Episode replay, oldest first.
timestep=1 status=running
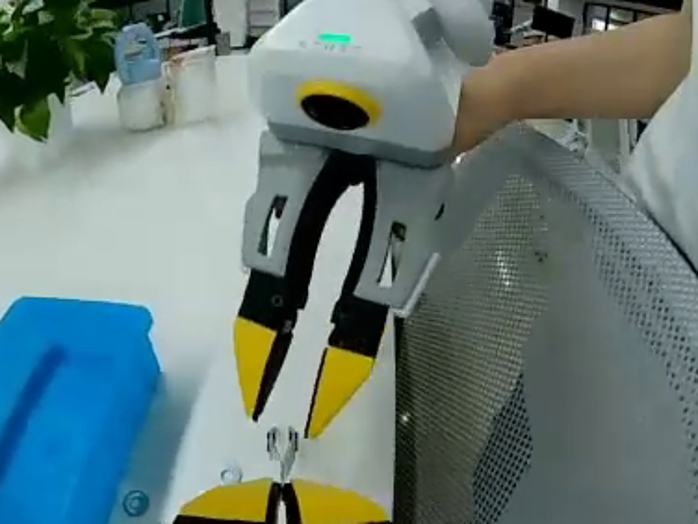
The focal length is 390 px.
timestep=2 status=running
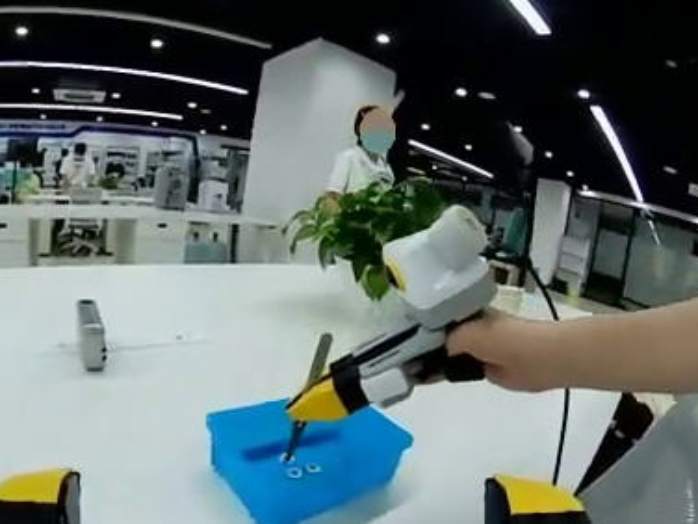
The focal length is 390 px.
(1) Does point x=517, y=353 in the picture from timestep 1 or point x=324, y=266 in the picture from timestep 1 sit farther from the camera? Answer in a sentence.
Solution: In terms of distance to the camera, between point x=517, y=353 in the picture from timestep 1 and point x=324, y=266 in the picture from timestep 1 the larger belongs to point x=324, y=266 in the picture from timestep 1.
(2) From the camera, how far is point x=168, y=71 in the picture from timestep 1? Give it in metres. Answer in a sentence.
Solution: The estimated depth of point x=168, y=71 in the picture from timestep 1 from the camera is 0.57 m.
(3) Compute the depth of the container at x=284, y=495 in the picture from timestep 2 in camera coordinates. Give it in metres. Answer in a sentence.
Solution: The container at x=284, y=495 in the picture from timestep 2 is at a depth of 0.24 m.
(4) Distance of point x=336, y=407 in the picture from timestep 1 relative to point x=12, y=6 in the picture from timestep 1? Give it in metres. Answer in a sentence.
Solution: Measured in 3D, the distance from point x=12, y=6 in the picture from timestep 1 to point x=336, y=407 in the picture from timestep 1 is 0.73 m.
